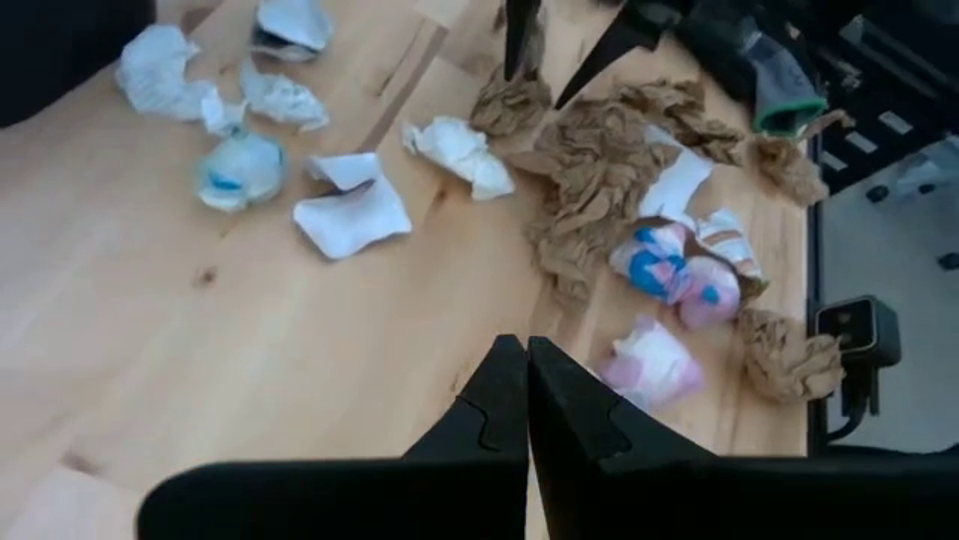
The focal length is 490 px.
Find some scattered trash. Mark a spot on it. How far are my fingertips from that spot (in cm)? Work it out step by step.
Where the fingertips would meet: pixel (528, 360), depth ≈ 11.0 cm
Scattered trash: pixel (351, 218), depth ≈ 27.9 cm
Ahead = object depth − fingertip depth = 27.9 − 11.0 = 16.9 cm
Right of the fingertips ≈ -8.6 cm
Down from the fingertips ≈ -5.2 cm
Straight-line distance = √(ahead² + right² + down²) = √(16.9² + (-8.6)² + (-5.2)²) = 19.7 cm
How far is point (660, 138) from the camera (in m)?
0.365
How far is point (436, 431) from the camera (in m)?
0.064
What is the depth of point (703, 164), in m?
0.381
